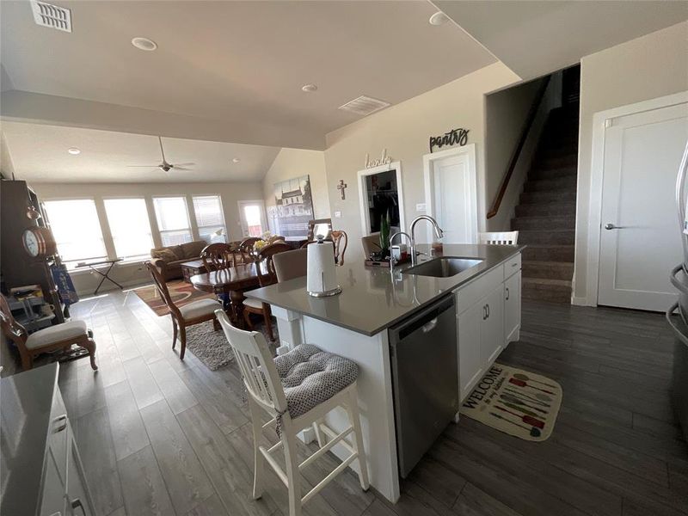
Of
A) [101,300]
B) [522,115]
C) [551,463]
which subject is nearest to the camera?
[551,463]

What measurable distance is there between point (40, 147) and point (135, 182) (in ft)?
7.23

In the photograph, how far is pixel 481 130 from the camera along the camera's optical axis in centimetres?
366

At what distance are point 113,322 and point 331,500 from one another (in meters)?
4.58

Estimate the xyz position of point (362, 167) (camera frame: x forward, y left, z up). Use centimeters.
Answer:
(521, -34, 169)

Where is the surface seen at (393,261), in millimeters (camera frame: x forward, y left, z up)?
(2029, -359, -22)

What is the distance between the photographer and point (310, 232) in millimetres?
7273

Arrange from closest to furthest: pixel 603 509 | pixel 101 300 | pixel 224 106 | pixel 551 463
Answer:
1. pixel 603 509
2. pixel 551 463
3. pixel 224 106
4. pixel 101 300

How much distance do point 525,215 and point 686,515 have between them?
402 centimetres

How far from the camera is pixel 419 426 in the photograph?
1315mm

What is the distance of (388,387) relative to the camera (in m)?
1.17

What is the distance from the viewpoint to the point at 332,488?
136 cm

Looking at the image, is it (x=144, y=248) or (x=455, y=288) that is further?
(x=144, y=248)

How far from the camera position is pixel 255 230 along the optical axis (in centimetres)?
956

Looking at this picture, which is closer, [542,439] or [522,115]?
[542,439]

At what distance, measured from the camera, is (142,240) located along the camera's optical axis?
7.47 m

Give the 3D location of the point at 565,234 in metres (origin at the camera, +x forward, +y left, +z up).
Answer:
(3.72, -2.94, 0.31)

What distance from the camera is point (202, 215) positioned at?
8.39 metres

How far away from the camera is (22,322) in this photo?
314 centimetres

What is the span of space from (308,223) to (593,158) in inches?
239

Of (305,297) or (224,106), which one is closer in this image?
(305,297)

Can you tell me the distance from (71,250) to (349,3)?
796 cm

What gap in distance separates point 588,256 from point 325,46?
3552 millimetres
